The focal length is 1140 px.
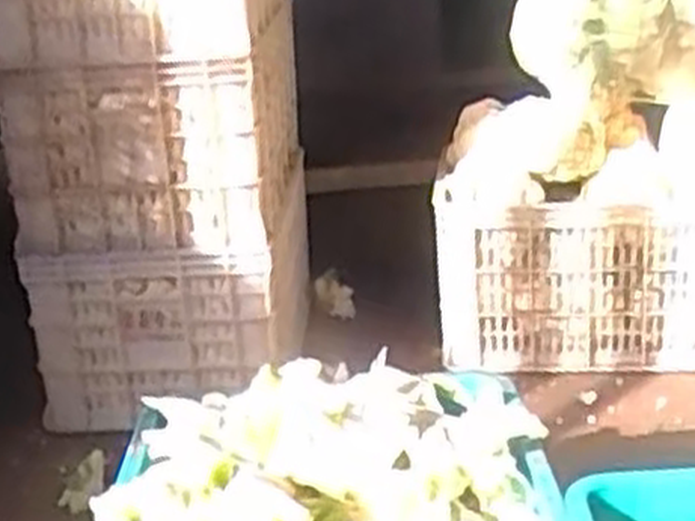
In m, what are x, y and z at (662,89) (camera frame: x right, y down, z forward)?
(0.499, -0.271, 1.780)

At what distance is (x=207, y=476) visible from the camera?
912mm

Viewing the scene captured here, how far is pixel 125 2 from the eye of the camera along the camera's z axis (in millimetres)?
1447

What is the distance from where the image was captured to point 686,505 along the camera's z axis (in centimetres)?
93.5

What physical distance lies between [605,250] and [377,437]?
80.3 centimetres

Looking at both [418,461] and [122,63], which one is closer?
[418,461]

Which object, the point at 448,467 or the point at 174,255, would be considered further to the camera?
the point at 174,255

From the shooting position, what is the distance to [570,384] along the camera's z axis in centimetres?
168.0

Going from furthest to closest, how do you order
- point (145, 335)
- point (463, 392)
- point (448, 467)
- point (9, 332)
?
point (9, 332) → point (145, 335) → point (463, 392) → point (448, 467)

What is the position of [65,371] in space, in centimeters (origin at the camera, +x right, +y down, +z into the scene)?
(-39.1, 15.3, 160.2)

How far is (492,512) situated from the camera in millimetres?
941

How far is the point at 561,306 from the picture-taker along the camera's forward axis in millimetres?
1709

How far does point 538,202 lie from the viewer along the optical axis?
5.698 feet

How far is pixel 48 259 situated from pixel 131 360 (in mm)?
191

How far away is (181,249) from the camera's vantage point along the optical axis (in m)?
1.560

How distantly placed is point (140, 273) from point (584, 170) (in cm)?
68.6

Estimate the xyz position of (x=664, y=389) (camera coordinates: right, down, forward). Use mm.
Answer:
(460, 187, 1654)

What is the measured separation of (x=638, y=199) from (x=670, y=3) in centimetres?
30.5

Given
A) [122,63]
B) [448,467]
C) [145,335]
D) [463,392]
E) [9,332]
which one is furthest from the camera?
[9,332]

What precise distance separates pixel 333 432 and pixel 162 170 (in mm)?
661

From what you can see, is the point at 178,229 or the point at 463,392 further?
the point at 178,229

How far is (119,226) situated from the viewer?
1.552 m

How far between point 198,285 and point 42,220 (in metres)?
0.226
